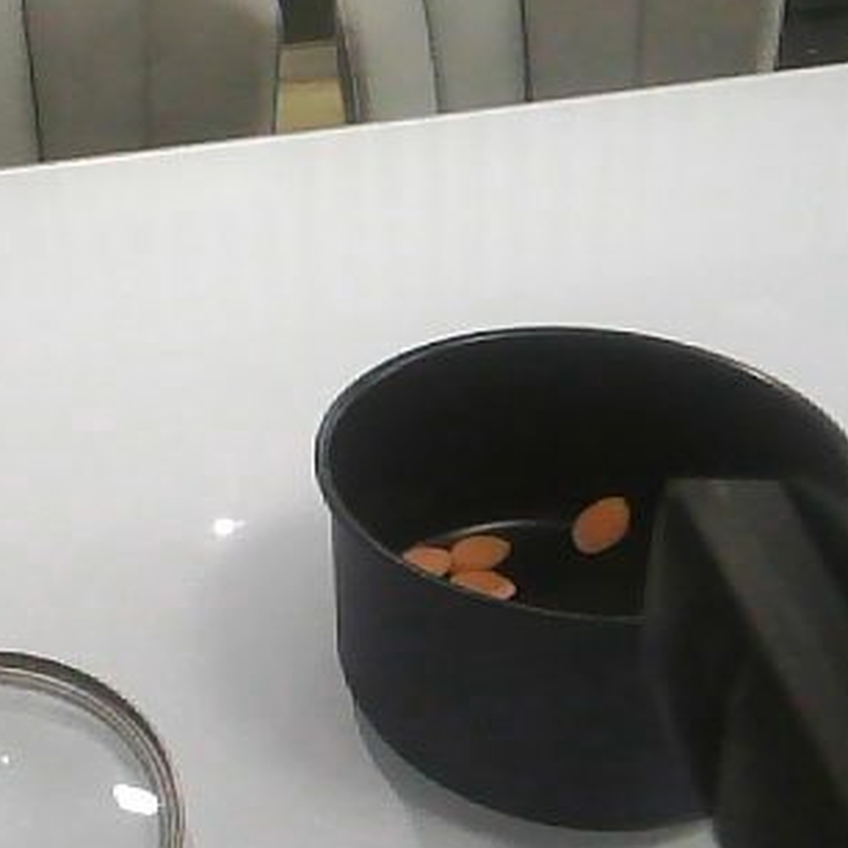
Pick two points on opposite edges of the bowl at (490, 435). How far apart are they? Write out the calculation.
Real size ≈ 17.4 cm
Edges: (424, 771), (667, 341)
Size in the image = √((667 − 424)² + (771 − 341)²) = 494 px
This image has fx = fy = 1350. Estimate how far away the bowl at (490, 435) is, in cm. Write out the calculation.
Distance from the camera = focal length × real size / size in the image = 1350 × 17.4 / 494 = 47.6 cm
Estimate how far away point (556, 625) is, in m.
0.37
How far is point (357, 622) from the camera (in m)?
0.43
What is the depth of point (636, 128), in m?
0.96
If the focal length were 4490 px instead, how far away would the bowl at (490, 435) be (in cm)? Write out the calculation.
Distance from the camera = focal length × real size / size in the image = 4490 × 17.4 / 494 = 158.1 cm
